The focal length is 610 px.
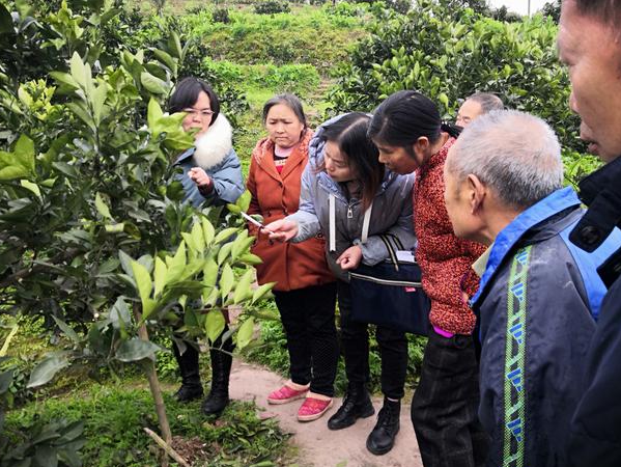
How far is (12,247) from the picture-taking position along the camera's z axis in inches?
64.3

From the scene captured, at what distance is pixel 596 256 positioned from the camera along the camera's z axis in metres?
1.35

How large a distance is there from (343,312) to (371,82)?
2.19 m

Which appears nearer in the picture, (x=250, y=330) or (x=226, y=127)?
(x=250, y=330)

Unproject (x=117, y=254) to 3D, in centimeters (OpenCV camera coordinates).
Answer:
(-60, 7, 189)

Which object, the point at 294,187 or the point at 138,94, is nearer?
the point at 138,94

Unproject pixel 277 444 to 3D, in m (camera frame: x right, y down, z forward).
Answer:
(-0.17, 1.06, 3.07)

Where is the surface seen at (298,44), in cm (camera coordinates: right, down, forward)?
(-46, -706, 2267)

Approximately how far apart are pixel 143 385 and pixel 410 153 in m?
2.54

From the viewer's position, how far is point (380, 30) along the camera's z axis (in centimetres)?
517

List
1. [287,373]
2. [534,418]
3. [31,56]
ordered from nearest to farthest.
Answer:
[534,418] < [31,56] < [287,373]

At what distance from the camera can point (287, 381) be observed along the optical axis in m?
3.73

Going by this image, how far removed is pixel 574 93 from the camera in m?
1.00

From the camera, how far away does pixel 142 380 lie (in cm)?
403

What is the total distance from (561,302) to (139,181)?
4.24 feet

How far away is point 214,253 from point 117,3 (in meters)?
6.08

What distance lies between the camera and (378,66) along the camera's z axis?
4.40 meters

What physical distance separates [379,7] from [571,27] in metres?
4.68

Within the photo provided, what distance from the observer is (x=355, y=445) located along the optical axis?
3120mm

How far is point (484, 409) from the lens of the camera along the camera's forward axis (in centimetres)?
135

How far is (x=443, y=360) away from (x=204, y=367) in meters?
2.20

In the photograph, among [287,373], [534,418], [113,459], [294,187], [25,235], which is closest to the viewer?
[534,418]

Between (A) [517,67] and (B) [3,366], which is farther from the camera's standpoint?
(A) [517,67]
